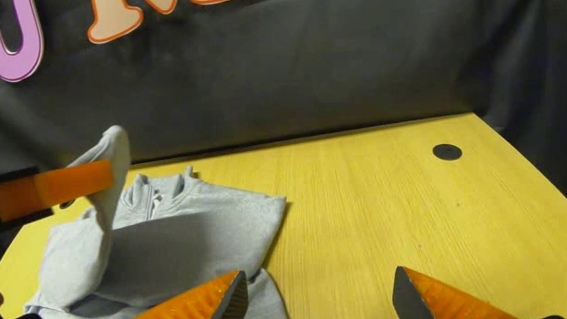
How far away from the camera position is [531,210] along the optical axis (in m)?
0.30

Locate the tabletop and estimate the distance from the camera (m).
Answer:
[372,202], 0.406 m

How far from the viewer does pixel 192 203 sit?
0.45 metres

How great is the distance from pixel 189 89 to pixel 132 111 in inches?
5.71

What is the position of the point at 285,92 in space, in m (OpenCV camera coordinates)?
(0.003, -0.145, 0.548)

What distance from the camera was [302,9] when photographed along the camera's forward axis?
0.47 metres

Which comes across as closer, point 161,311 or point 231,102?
point 161,311

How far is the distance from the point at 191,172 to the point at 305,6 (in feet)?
1.38

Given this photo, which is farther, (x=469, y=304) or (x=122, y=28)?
(x=122, y=28)

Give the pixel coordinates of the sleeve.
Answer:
[104,193]

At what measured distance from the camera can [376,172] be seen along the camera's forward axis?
462 millimetres

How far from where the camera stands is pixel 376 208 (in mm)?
395

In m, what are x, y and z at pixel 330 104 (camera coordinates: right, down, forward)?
(0.091, -0.123, 0.558)

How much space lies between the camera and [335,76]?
52.8 cm

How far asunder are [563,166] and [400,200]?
1.851ft

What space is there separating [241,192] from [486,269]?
0.38 metres

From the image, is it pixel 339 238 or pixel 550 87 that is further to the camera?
pixel 550 87

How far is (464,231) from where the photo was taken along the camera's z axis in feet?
1.03

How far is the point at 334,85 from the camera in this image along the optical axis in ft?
1.76
